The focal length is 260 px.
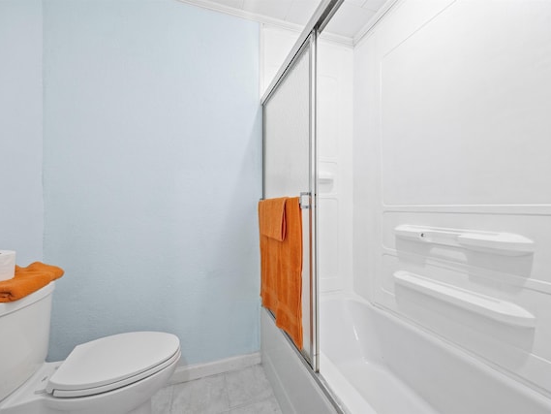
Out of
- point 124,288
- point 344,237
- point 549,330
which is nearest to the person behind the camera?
point 549,330

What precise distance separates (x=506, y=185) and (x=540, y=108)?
28cm

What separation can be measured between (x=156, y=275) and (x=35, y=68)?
1201mm

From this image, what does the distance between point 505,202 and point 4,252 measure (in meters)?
1.93

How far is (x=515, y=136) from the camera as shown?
3.20 feet

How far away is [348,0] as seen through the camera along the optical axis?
5.08ft

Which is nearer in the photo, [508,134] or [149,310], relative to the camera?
[508,134]

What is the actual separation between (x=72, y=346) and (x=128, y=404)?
594 mm

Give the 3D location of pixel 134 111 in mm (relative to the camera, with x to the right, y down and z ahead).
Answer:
(-780, -524, 1443)

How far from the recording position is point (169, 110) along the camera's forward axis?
1504 millimetres

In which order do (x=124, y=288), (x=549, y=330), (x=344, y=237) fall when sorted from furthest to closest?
(x=344, y=237)
(x=124, y=288)
(x=549, y=330)

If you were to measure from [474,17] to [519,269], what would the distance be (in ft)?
3.42

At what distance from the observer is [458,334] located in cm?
116

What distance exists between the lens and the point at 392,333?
1480 millimetres

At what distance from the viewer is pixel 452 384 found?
3.75ft

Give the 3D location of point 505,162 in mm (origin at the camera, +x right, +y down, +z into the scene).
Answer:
(886, -173, 1013)

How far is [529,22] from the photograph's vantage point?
917mm

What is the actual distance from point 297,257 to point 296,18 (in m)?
1.55

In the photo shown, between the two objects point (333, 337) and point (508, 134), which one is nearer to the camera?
point (508, 134)

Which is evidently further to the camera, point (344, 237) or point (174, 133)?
point (344, 237)

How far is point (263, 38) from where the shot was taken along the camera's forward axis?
168cm

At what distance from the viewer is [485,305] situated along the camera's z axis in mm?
1018

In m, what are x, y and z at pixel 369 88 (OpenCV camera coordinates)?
(0.62, -0.79, 1.74)
